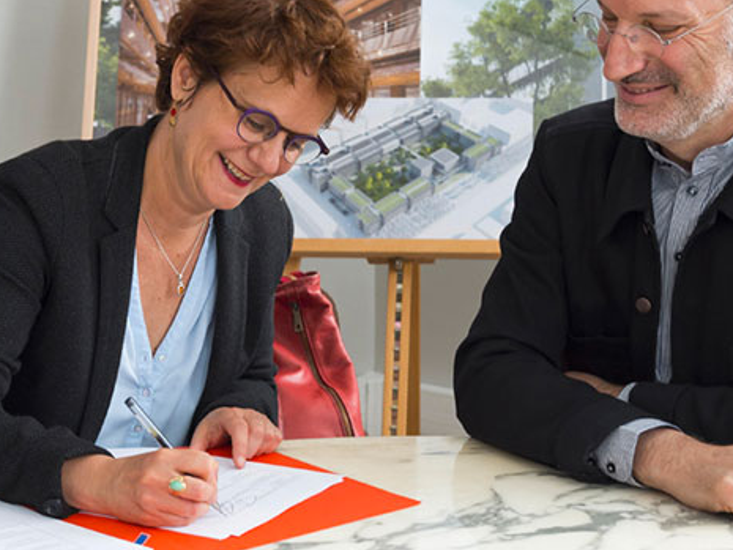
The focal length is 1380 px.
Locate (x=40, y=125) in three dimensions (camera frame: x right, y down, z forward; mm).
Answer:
(-812, -373, 3405)

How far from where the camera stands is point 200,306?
1.84 m

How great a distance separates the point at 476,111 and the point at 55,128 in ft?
3.76

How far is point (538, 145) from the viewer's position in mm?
1923

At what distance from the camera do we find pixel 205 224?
1.85m

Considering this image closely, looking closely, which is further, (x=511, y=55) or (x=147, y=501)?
(x=511, y=55)

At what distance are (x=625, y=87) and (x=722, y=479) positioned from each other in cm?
53

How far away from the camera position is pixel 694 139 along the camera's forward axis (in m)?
1.75

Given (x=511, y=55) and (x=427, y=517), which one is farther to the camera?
(x=511, y=55)

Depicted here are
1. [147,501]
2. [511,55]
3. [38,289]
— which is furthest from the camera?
[511,55]

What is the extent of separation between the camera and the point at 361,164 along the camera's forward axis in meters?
2.90

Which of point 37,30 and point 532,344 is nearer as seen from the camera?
point 532,344

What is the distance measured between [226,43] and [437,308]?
2.56 metres

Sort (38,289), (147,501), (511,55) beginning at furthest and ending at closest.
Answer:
(511,55) > (38,289) > (147,501)

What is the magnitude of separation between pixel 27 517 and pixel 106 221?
1.48ft

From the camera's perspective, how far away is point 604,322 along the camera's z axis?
184 cm

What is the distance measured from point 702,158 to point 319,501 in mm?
689

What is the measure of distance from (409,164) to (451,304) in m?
1.32

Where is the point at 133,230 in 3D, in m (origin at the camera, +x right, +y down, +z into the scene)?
(-0.29, -0.05, 1.71)

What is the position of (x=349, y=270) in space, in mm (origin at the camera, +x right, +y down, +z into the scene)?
(-54, -15, 4286)

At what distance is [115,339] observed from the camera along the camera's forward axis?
1.70 metres

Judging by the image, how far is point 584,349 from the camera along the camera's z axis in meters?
1.86

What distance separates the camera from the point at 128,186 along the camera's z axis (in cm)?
173
